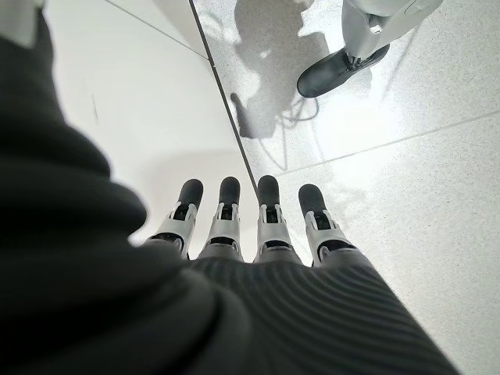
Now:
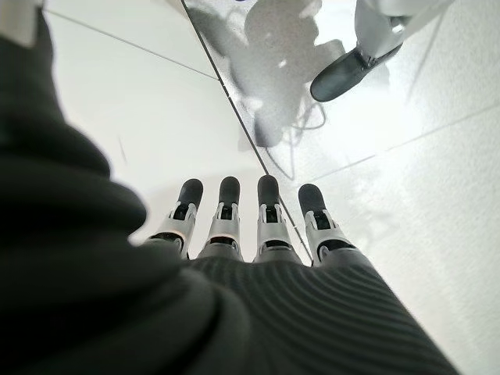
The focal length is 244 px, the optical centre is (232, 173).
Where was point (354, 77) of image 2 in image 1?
[339, 77]
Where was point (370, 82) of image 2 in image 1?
[354, 84]
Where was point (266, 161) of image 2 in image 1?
[247, 148]
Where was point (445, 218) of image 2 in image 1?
[401, 220]
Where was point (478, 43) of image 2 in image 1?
[456, 61]
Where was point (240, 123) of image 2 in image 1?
[225, 106]
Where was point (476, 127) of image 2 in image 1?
[441, 140]
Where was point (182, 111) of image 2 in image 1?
[164, 83]
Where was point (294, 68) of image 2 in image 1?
[285, 59]
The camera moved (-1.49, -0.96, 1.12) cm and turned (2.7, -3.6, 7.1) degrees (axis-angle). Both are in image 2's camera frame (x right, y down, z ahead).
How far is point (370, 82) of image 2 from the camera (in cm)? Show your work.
In image 1: (354, 84)
Lens distortion: small
Without the rotation = (354, 84) rotated by (-2.7, 3.6, -7.1) degrees = (360, 79)
Disparity in x = 360 - 370 = -10 px
Pixels from centre = 360 - 232 = 128 px
Depth = (focal length * move right - pixels from centre * move ahead) / disparity = (244 * (-1.49) - 128 * 1.12) / (-10) = (-363.56 - 143.36) / (-10) = -506.92 / (-10) = 50.7 cm
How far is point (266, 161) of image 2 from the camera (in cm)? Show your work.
In image 1: (247, 148)
Lens distortion: small
Without the rotation = (247, 148) rotated by (-2.7, 3.6, -7.1) degrees = (260, 157)
Disparity in x = 260 - 266 = -6 px, too small to triangulate
Estimated depth ≈ 59.9 cm
